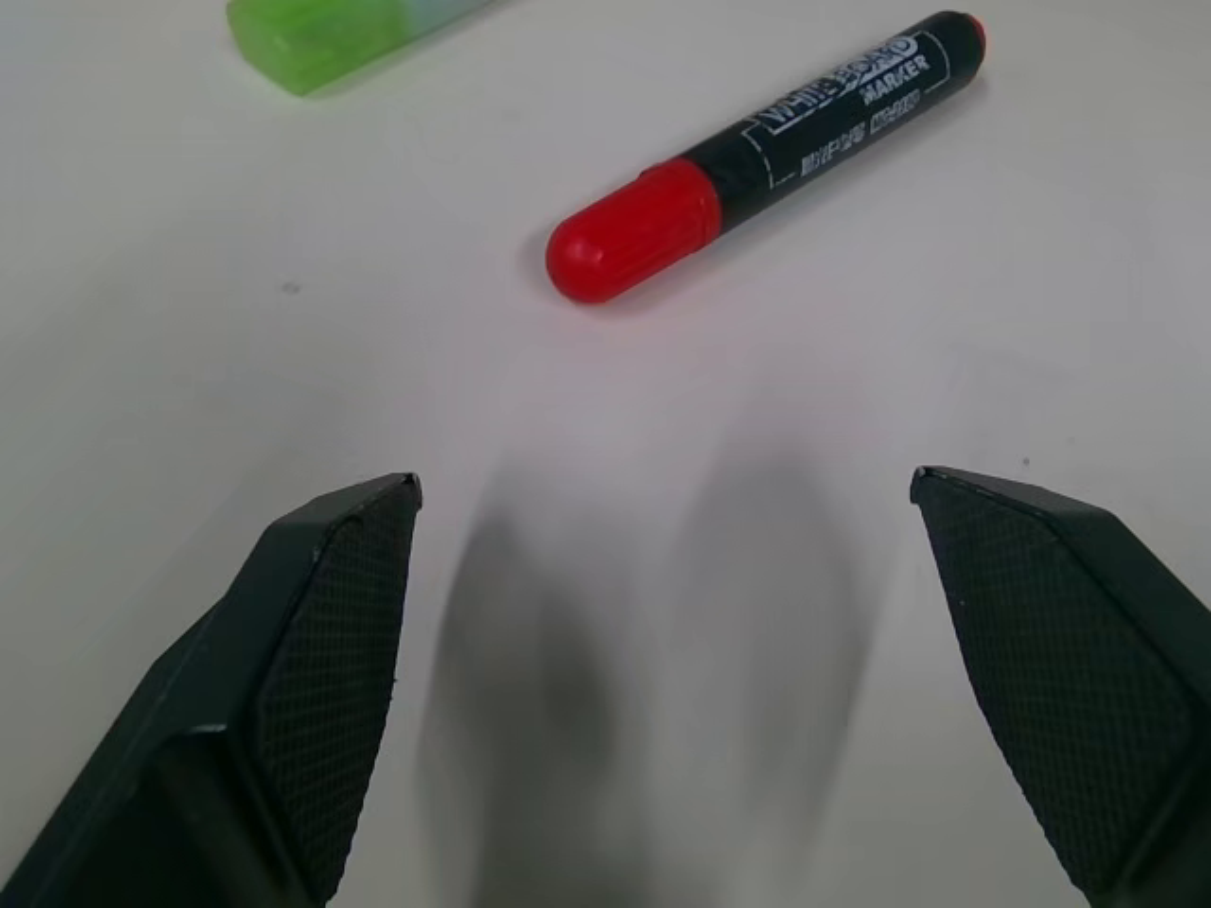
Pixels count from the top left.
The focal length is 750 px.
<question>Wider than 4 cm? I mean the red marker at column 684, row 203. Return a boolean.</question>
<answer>false</answer>
